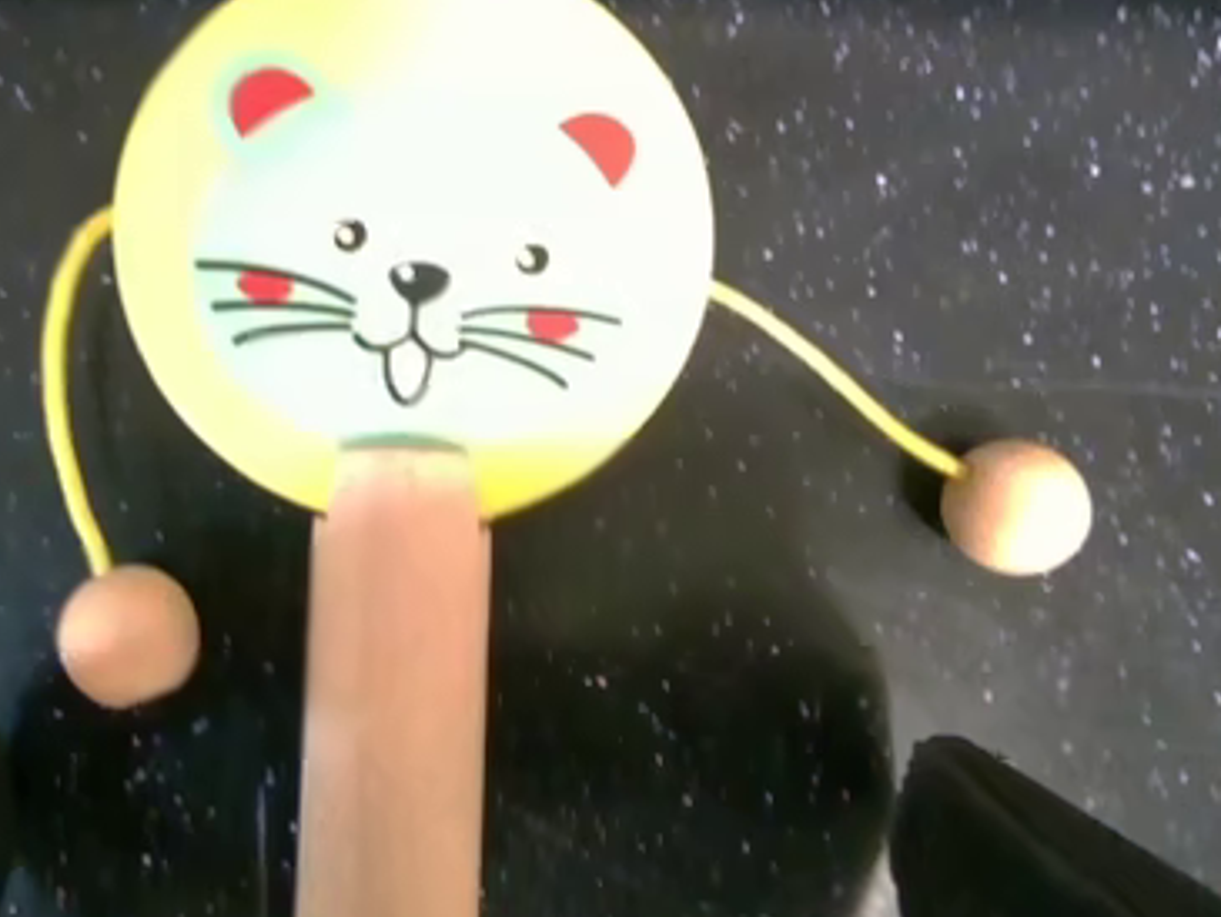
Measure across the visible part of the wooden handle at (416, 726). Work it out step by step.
Physical size ~ 1.4 cm
Opposite edges: (306, 723), (483, 728)
Size in the image = sqrt((483 - 306)**2 + (728 - 723)**2) = 177 px
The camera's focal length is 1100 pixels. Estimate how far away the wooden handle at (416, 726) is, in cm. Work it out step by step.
Depth = focal length * physical size / size in the image = 1100 * 1.4 / 177 = 8.7 cm
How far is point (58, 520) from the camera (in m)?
0.099
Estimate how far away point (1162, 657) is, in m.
0.106
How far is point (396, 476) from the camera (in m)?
0.087
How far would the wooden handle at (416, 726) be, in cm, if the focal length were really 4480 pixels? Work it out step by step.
Depth = focal length * physical size / size in the image = 4480 * 1.4 / 177 = 35.4 cm
